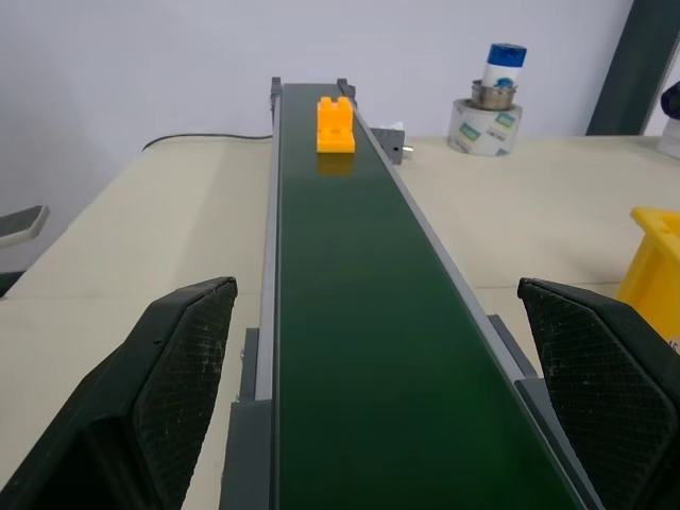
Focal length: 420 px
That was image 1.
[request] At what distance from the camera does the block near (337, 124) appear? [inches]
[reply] 13.4
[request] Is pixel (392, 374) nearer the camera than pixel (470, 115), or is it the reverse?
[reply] pixel (392, 374)
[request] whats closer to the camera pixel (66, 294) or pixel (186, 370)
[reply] pixel (186, 370)
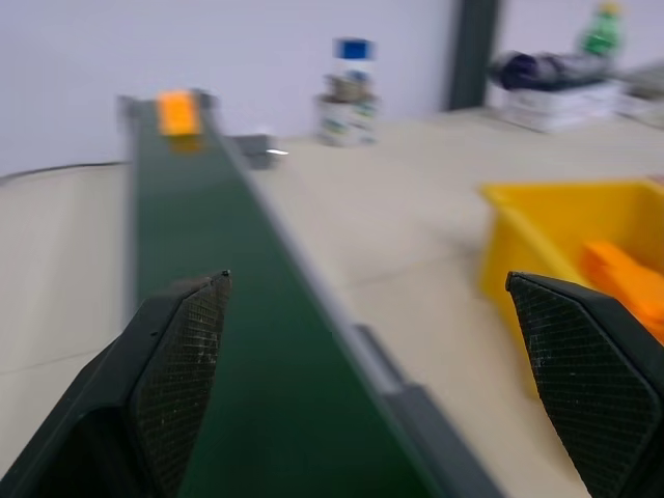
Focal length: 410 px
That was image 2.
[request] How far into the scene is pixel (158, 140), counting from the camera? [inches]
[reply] 15.1
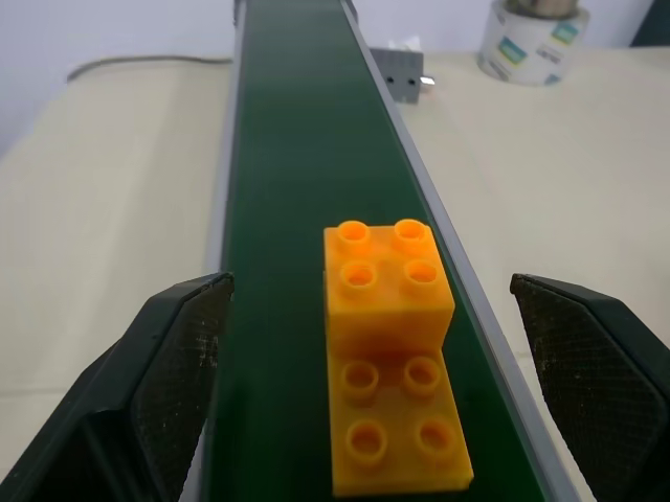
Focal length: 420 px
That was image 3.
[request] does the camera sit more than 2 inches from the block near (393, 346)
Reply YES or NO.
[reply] YES
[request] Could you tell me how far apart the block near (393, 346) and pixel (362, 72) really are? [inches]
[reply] 8.1
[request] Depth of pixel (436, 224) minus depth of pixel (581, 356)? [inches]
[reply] 3.3
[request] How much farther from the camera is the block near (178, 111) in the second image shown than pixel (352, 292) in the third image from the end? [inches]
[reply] 9.9
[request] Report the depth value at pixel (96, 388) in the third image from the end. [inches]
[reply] 2.4
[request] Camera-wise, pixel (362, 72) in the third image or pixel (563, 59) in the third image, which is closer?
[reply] pixel (362, 72) in the third image
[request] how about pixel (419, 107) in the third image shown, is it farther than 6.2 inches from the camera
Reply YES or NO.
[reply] YES
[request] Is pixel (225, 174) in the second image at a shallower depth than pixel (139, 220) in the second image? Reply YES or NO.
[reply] NO
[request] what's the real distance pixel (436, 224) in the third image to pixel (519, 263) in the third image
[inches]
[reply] 4.5
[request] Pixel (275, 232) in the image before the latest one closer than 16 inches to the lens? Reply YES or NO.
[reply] YES
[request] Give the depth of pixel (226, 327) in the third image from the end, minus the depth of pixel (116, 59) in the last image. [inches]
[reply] -13.4
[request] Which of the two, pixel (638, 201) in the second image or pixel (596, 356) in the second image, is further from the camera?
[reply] pixel (638, 201) in the second image
